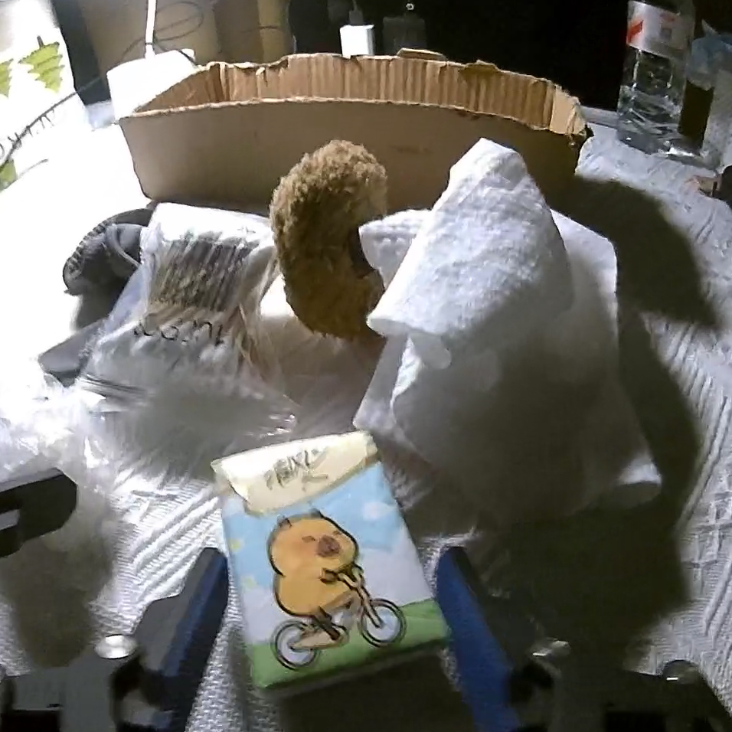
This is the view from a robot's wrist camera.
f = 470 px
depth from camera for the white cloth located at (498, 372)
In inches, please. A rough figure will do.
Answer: 4 in.
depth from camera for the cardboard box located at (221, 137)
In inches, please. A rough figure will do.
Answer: 8 in.
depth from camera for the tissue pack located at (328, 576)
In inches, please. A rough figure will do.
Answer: 4 in.
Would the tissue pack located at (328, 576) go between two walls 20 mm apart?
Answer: Nope.
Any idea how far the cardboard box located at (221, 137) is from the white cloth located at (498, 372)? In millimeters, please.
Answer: 205 mm.
